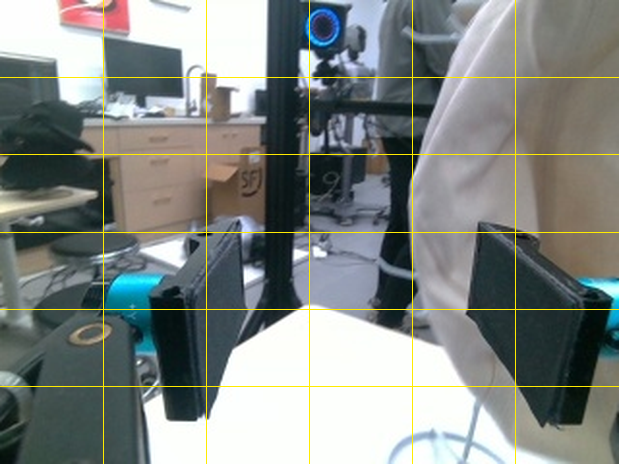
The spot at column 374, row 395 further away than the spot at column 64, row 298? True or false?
False
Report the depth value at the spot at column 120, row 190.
In this image, the depth of the spot at column 120, row 190 is roughly 280.7 centimetres.
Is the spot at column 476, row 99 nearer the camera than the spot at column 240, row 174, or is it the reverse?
In the comparison between the spot at column 476, row 99 and the spot at column 240, row 174, the closer to the camera is the spot at column 476, row 99.
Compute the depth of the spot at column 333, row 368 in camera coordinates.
The spot at column 333, row 368 has a depth from the camera of 58.4 centimetres.
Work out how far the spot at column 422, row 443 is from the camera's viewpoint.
Seen from the camera, the spot at column 422, row 443 lies at a depth of 45.5 centimetres.
